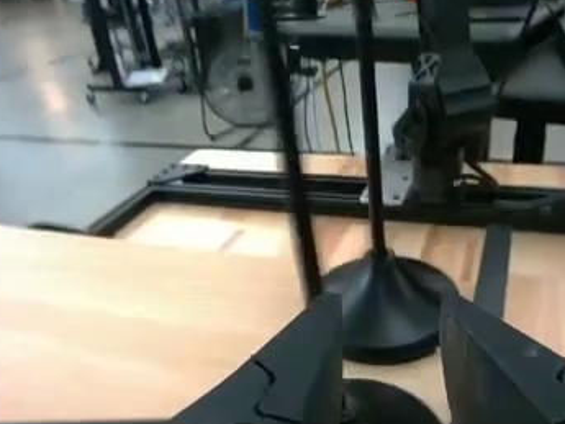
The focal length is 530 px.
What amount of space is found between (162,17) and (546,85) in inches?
151.88

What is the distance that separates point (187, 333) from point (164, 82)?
157.15 inches

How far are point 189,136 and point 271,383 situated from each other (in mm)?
3281

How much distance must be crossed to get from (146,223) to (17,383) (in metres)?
0.446

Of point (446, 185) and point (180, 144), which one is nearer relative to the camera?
point (446, 185)

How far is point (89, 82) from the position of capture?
4.513 meters

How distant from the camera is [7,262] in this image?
0.314 metres

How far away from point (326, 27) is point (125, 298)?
2.631ft

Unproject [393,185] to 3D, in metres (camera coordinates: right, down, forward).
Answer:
(0.129, -0.030, 0.602)

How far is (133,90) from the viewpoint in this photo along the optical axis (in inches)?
158.57

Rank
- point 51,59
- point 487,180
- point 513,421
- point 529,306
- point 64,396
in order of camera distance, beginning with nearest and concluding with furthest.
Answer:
point 513,421 → point 64,396 → point 529,306 → point 487,180 → point 51,59

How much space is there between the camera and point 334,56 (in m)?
0.957

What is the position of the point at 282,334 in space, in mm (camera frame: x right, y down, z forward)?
(0, 20, 85)

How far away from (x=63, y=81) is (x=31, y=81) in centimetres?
30.5

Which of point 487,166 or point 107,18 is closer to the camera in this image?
point 487,166

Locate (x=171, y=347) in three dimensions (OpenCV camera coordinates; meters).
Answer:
(-0.045, 0.056, 0.224)

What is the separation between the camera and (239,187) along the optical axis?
0.711 meters

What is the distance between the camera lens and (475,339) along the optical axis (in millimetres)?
80

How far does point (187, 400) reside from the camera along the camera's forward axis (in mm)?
198

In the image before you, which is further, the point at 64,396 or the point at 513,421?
the point at 64,396

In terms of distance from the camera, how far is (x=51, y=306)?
0.266 metres

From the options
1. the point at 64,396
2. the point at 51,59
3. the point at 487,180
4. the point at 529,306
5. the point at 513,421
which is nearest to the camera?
the point at 513,421

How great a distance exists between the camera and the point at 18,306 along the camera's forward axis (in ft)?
0.887
